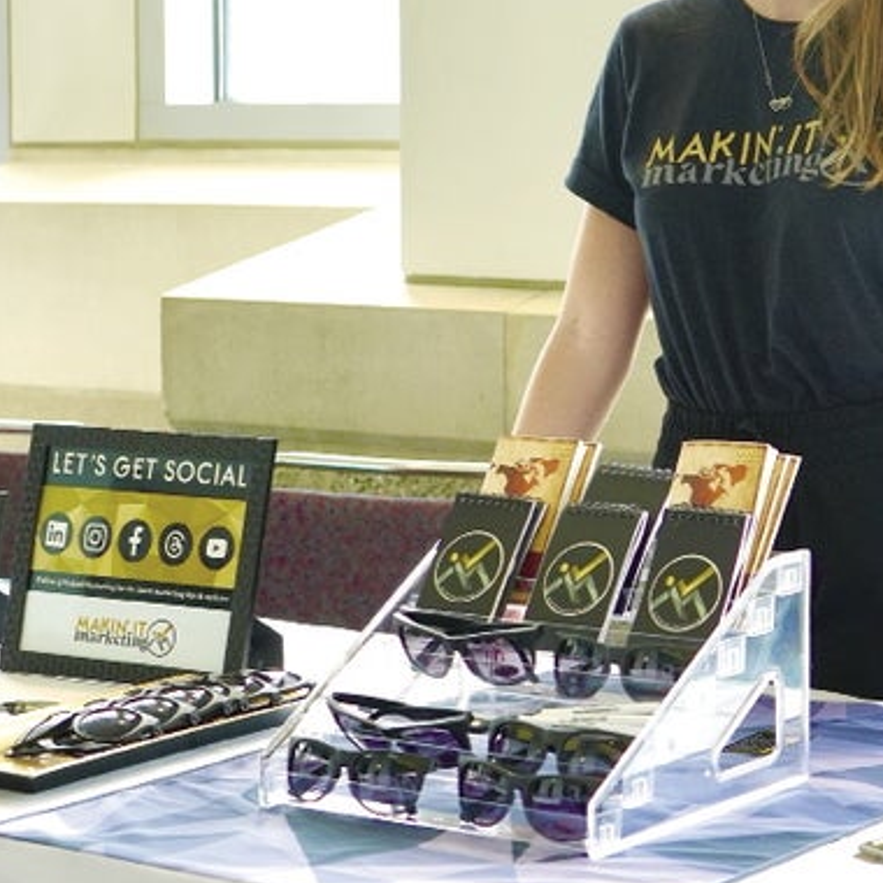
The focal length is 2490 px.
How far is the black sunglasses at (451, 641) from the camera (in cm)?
172.9
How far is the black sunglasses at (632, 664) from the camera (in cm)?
166.9
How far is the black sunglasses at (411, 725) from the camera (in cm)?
164.7
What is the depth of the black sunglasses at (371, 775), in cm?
162.9
